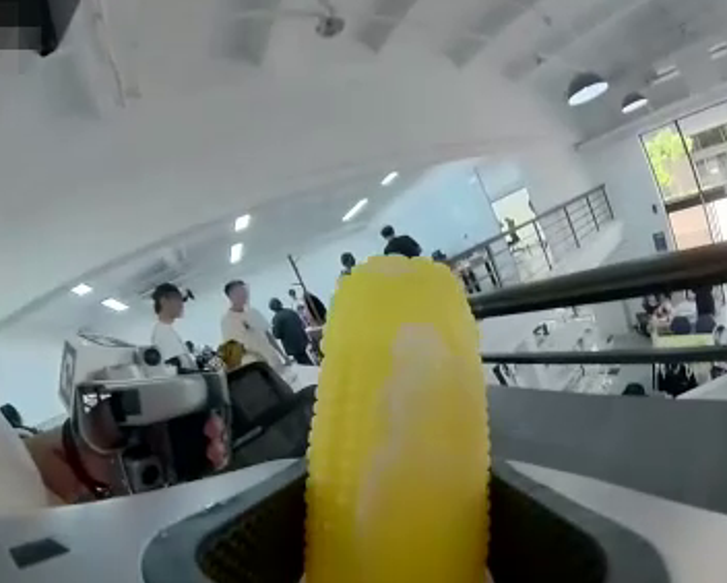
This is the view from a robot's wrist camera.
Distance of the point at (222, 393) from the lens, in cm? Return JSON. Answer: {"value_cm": 21.3}
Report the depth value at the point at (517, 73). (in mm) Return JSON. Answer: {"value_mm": 4075}
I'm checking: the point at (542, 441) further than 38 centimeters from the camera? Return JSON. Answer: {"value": true}
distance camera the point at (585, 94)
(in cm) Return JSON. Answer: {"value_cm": 261.0}
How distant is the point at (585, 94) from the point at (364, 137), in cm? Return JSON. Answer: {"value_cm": 248.9}
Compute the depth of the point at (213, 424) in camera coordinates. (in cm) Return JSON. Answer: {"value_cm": 22.5}
